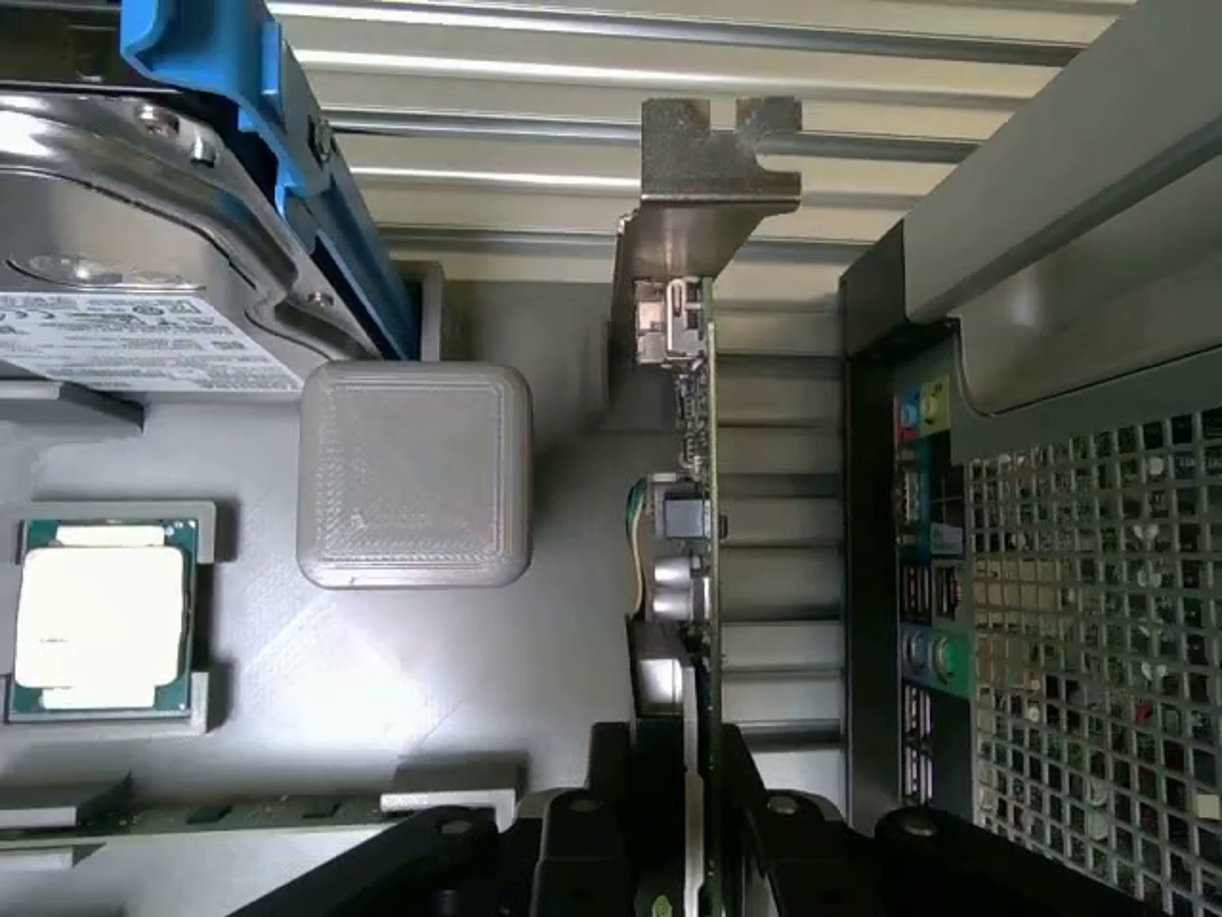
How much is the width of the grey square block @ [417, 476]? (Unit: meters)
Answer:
about 0.028 meters
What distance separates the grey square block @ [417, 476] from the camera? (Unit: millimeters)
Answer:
about 91 millimeters
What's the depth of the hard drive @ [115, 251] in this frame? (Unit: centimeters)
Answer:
about 11.4 centimeters
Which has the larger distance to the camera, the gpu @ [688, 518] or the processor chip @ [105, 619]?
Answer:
the processor chip
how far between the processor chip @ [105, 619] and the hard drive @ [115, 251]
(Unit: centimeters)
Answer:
about 13.1 centimeters
